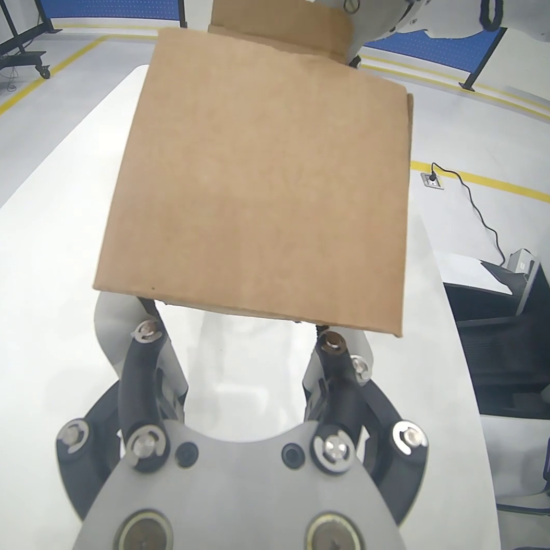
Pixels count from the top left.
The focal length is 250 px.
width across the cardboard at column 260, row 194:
0.091 m
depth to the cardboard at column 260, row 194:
0.074 m
